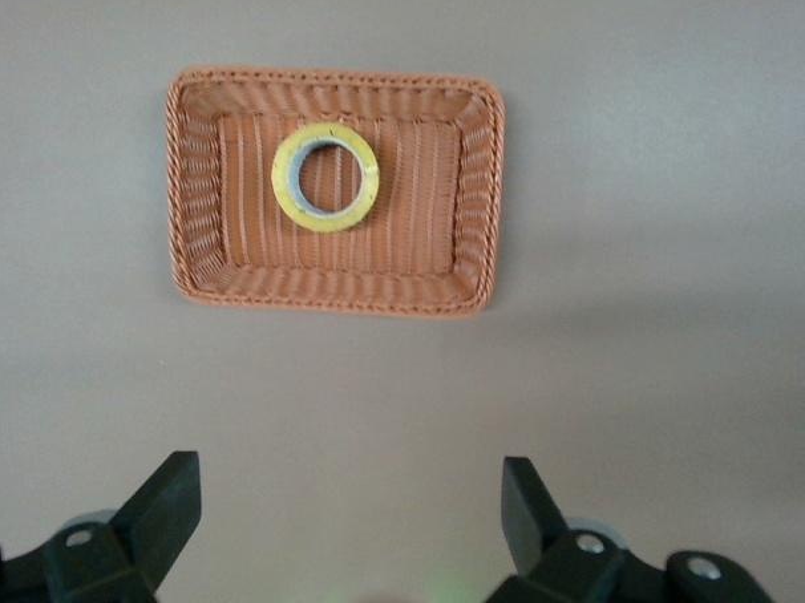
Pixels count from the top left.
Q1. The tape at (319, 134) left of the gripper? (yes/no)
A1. yes

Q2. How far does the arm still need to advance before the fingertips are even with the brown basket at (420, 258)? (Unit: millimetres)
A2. Along the tool axis, the brown basket at (420, 258) sits beyond the tool tip by 442 millimetres.

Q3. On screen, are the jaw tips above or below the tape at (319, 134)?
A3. In the 2D image, the jaw tips are below the tape at (319, 134).

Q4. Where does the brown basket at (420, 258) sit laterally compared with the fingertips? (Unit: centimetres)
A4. The arm's lateral step to align the jaws with the brown basket at (420, 258) is 5.2 centimetres right.

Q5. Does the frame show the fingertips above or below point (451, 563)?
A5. The fingertips appear above point (451, 563) in the frame.

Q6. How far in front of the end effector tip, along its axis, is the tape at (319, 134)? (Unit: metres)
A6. The approach-axis offset between the TCP and the tape at (319, 134) is 0.379 metres.

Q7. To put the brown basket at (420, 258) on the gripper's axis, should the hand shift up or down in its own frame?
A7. In the gripper's own frame, pointing straight at the brown basket at (420, 258) requires the gripper to move up.

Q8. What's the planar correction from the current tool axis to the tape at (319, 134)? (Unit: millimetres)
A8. The alignment correction needed for the tape at (319, 134) in the end effector's frame is 57 millimetres left and 188 millimetres up.

